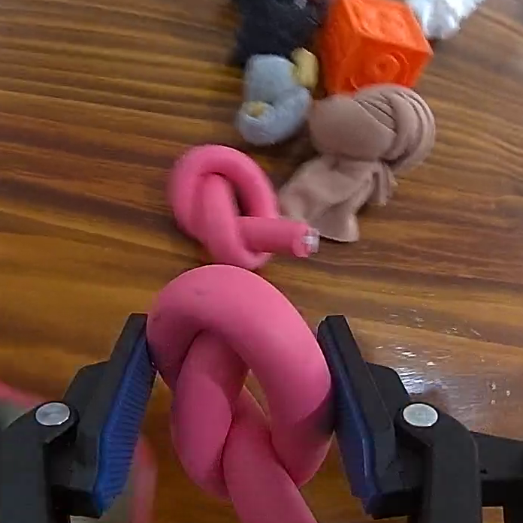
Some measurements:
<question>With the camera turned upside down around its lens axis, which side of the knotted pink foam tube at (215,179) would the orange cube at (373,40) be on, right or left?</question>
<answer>left</answer>
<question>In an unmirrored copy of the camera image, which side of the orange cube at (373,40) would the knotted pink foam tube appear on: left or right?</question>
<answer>left</answer>
